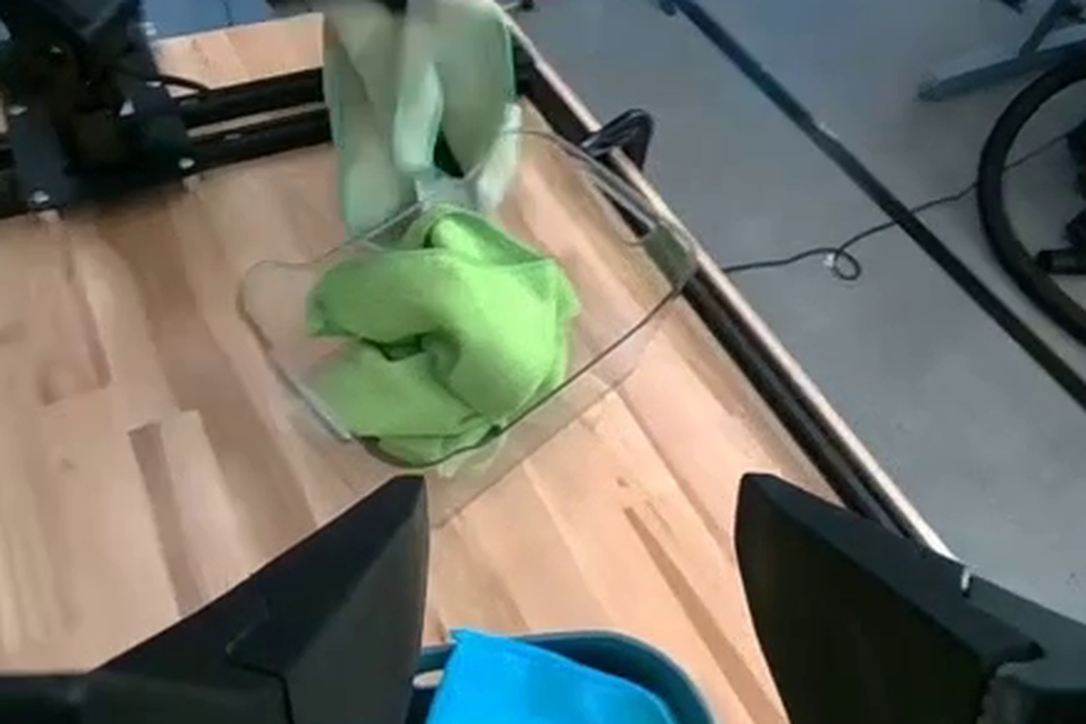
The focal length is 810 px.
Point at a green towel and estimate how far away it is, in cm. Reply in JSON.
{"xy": [457, 306], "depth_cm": 41.7}
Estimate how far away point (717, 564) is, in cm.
50.7
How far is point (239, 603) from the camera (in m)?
0.068
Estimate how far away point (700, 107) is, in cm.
221.7
